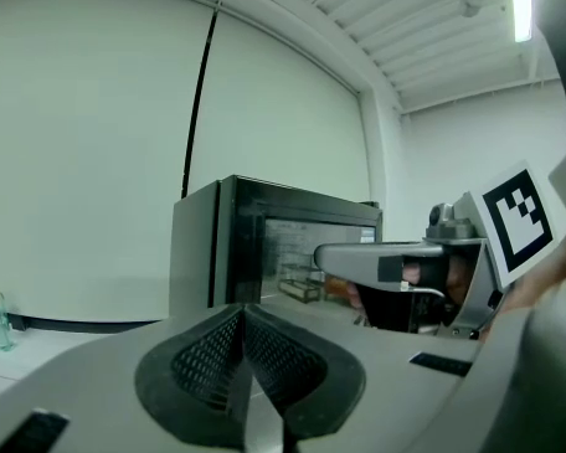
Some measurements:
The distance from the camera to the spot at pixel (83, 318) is 47.5 centimetres.
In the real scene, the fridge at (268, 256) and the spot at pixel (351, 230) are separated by 18.0 centimetres, point to point.
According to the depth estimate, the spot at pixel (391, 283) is 13.4 centimetres from the camera.
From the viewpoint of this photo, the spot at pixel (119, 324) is 59.9 centimetres away.
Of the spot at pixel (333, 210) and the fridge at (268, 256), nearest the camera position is the fridge at (268, 256).
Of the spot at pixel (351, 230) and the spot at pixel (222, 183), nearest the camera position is the spot at pixel (222, 183).
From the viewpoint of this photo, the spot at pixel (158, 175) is 68.6 centimetres away.
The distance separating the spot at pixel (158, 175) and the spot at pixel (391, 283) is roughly 87.5 centimetres.
